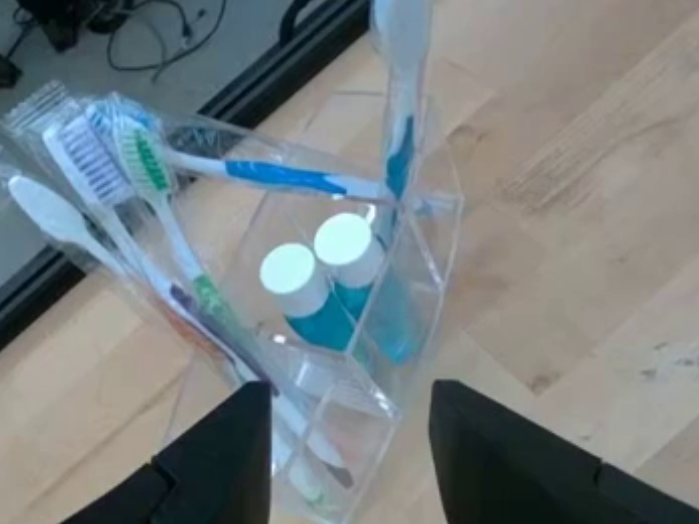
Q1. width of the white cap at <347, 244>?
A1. Approximately 2.7 centimeters.

